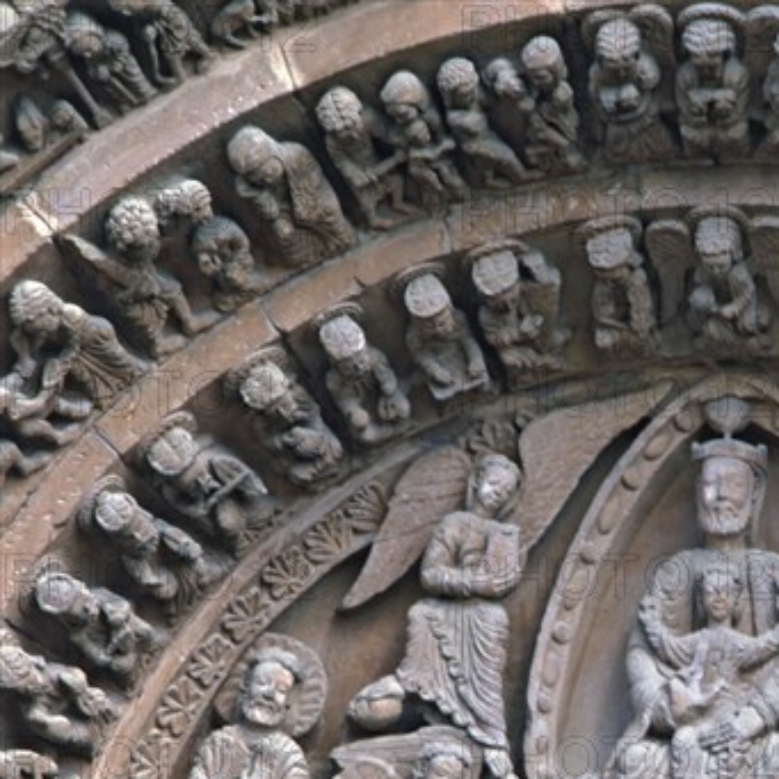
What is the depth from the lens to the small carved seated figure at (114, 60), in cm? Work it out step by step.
Edge pixels: (78, 11), (131, 108)
True size across the view ≈ 33.3 cm
Size in the image = sqrt((131 - 78)^2 + (108 - 11)^2) = 111 px
Focal length ≈ 4020 px
Distance from the camera = focal length * true size / size in the image = 4020 * 33.3 / 111 = 1206.0 cm
